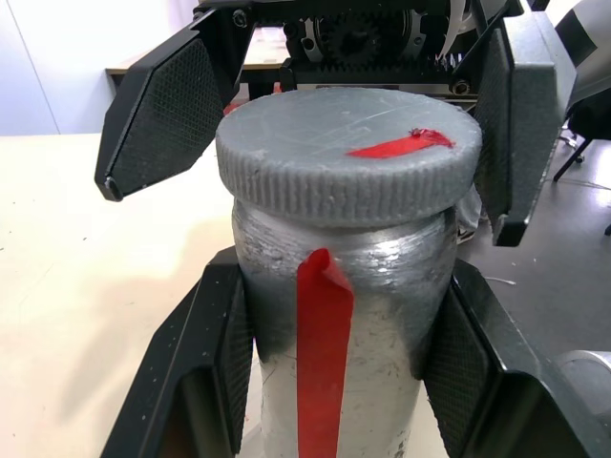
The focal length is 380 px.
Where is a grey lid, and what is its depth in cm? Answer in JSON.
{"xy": [284, 143], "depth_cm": 6.3}
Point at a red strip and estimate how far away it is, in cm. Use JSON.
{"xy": [326, 298], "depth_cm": 6.3}
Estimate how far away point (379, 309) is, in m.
0.06
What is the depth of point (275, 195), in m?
0.06
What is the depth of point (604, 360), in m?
0.31
